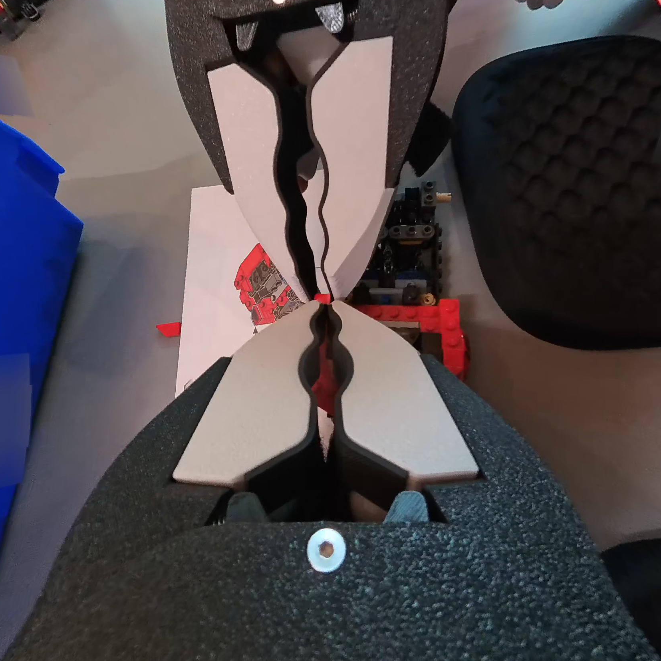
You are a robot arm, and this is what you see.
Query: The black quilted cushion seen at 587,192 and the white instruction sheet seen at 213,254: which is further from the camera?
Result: Probably the white instruction sheet.
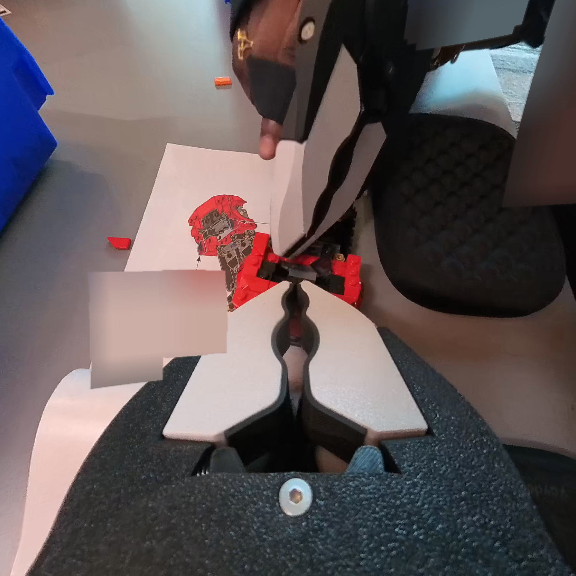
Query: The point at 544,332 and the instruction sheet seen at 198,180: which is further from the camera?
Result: Probably the instruction sheet seen at 198,180.
